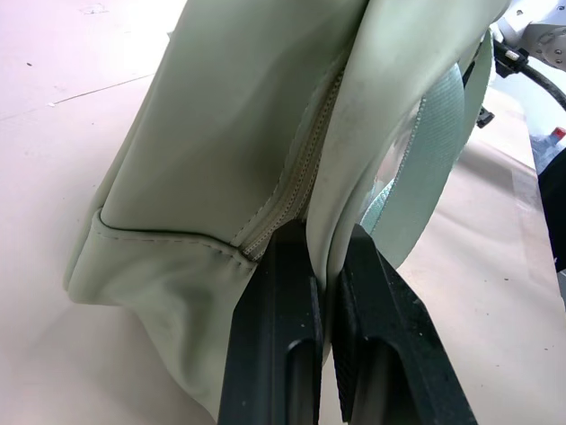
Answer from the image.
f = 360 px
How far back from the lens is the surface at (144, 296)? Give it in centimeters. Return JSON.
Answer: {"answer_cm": 11.6}
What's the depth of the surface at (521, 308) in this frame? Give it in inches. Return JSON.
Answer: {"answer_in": 9.3}
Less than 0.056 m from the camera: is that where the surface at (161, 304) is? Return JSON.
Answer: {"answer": false}
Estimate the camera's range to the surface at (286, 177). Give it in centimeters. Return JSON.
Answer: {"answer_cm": 8.8}
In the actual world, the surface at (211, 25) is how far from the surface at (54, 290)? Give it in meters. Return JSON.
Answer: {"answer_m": 0.136}
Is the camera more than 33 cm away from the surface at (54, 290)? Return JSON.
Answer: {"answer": false}
